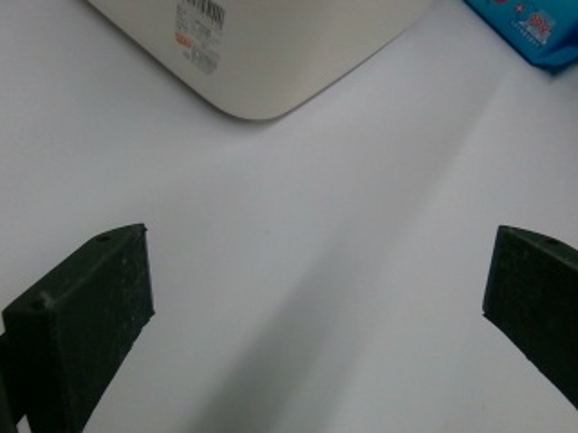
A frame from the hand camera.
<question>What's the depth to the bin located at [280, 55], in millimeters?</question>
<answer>170</answer>
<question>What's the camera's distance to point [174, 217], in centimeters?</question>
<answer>17.3</answer>
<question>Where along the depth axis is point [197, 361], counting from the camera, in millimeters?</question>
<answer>146</answer>
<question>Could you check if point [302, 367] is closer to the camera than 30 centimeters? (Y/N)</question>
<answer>Y</answer>
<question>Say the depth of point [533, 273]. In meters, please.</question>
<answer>0.087</answer>
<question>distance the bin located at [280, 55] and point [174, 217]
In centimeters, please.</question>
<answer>8.6</answer>
